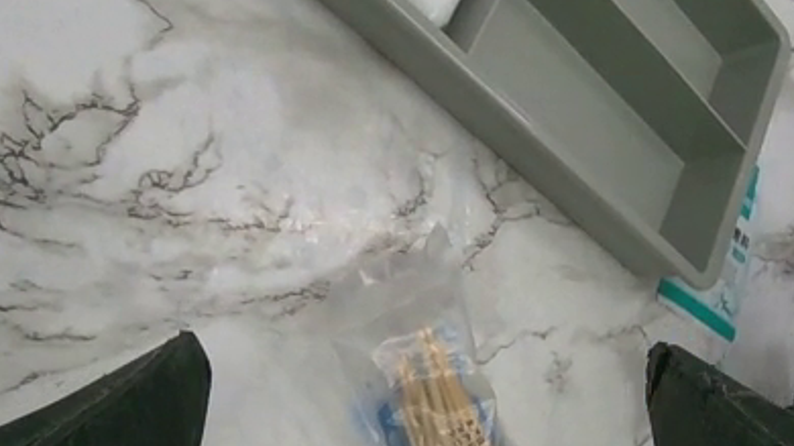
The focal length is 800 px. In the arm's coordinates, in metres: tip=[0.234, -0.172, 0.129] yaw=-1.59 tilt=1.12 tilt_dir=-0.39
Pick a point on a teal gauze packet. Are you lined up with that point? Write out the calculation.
Teal gauze packet: at (713, 306)
Going straight down, the gripper lands at: (205, 362)
Error right in the picture ≈ 0.244 m
Error up in the picture ≈ 0.025 m
Picture right, in the arm's axes = (cos(yaw), sin(yaw)) = (cos(-1.59), sin(-1.59)) = (-0.019, -1.000)
Picture up, in the arm's axes = (-sin(yaw), cos(yaw)) = (1.000, -0.019)
Move = error right * picture right + error up * picture up = 0.244 * (-0.019, -1.000) + 0.025 * (1.000, -0.019) = (0.020, -0.244) m
New position = tip + move = (0.234, -0.172) + (0.020, -0.244) = (0.254, -0.416) m
Distance to move = sqrt(0.020^2 + (-0.244)^2) = 0.245 m
Lined up (within 0.02 m)? 0.245 >= 0.02, so no
